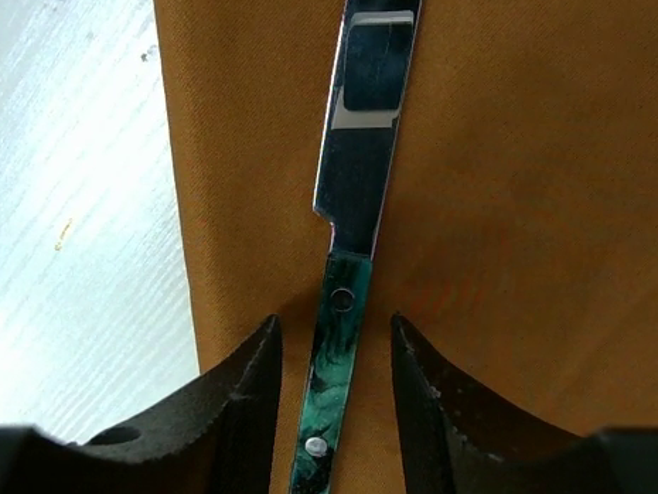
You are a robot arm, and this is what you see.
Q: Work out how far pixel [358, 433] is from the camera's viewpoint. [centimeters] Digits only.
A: 16.9
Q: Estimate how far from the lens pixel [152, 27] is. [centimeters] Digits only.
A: 13.5
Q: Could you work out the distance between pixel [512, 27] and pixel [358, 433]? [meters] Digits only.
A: 0.121
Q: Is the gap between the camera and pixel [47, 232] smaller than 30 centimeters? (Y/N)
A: Y
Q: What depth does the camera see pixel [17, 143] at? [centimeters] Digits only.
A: 14.7
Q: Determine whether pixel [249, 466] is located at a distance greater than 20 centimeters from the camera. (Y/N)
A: N
